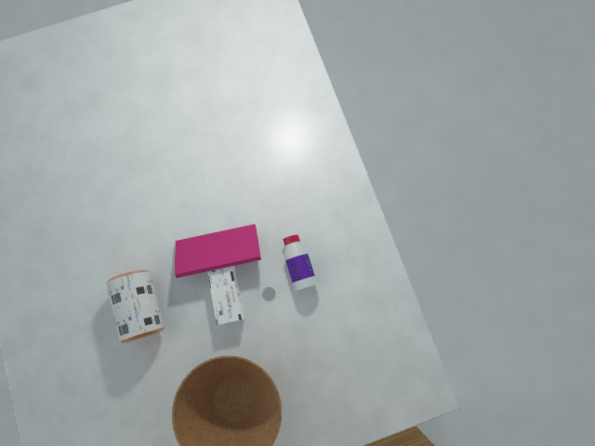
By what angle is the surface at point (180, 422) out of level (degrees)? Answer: 70°.
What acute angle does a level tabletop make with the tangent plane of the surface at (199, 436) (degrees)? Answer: 64°.
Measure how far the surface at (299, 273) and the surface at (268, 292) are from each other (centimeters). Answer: 7.7 cm.
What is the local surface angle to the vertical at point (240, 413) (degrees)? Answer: 90°.
